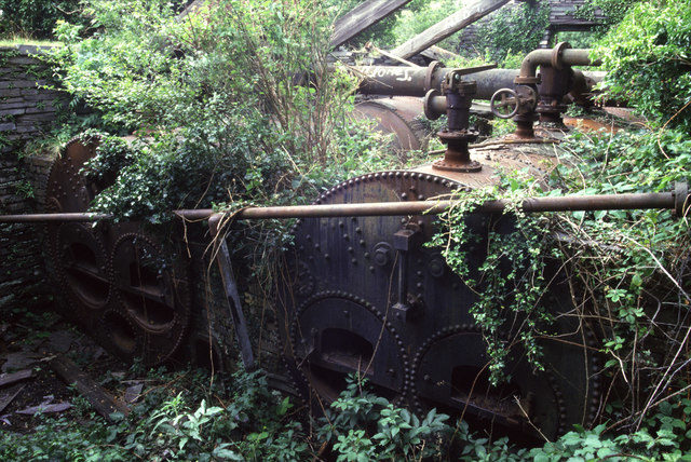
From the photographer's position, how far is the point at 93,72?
545 cm

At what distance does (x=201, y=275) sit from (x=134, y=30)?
118 inches

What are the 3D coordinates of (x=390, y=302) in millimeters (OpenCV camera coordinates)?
(306, 490, 3457)

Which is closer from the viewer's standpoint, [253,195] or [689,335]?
[689,335]

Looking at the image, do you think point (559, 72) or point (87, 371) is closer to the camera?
point (559, 72)

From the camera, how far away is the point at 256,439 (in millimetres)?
3691

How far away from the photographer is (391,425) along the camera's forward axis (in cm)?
324

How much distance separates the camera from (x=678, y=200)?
2.15m

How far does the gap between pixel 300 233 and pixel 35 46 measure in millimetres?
5706

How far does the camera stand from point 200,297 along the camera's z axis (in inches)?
208

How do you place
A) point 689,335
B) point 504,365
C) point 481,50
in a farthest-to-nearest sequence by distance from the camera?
point 481,50 → point 504,365 → point 689,335

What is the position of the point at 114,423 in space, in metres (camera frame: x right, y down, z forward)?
(-2.16, 1.80, 4.74)

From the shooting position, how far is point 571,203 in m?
2.40

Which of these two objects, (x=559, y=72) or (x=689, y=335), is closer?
(x=689, y=335)

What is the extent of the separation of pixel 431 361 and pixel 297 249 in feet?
4.40

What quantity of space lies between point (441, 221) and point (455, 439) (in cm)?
139

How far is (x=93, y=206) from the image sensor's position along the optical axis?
16.6ft

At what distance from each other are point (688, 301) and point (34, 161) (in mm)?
7729

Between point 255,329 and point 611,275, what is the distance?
3.15 m

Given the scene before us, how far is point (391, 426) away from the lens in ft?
10.3

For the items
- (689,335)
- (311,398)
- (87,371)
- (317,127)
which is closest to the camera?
(689,335)

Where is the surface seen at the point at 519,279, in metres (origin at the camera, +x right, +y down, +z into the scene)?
(0.97, 0.27, 2.83)

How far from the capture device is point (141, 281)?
594 cm
